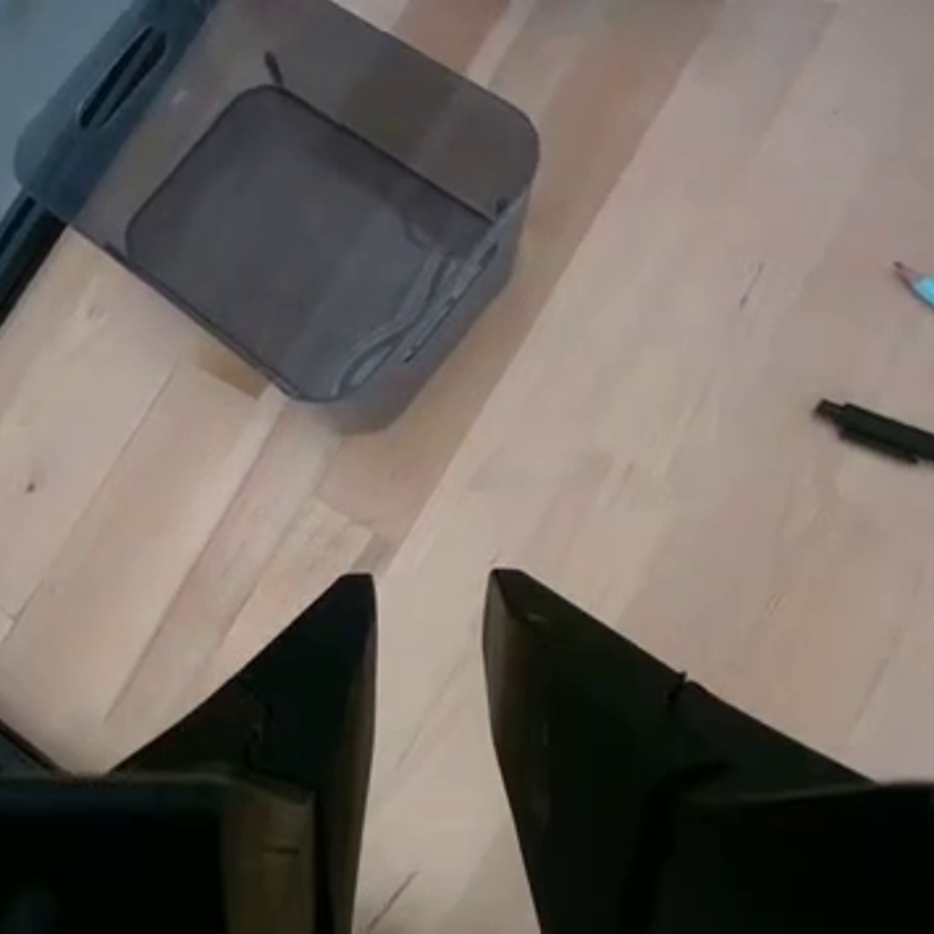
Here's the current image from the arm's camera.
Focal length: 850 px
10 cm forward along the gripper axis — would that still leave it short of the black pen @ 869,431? yep
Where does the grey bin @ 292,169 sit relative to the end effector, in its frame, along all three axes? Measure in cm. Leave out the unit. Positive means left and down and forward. (3.9, -5.2, 35.0)
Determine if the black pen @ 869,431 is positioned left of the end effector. nope
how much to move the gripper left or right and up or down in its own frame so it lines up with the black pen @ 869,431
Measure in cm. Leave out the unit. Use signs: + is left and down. (-19.6, 4.4)
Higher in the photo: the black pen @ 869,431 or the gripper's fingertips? the black pen @ 869,431
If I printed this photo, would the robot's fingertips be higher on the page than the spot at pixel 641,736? yep
